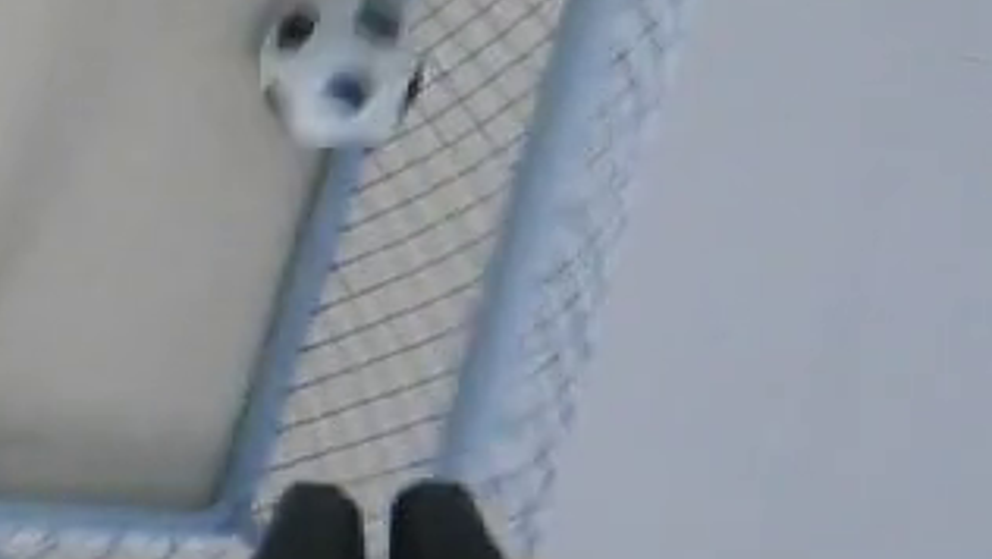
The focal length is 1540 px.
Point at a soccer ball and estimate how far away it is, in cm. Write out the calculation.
Position in the image: (340, 83)
Endpoints: (299, 7), (382, 140)
Size in the image = √((382 − 299)² + (140 − 7)²) = 157 px
Physical size ≈ 3.6 cm
Distance = focal length × physical size / size in the image = 1540 × 3.6 / 157 = 35.3 cm
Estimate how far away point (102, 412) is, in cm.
32.1
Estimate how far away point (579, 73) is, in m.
0.206
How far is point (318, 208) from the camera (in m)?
0.360
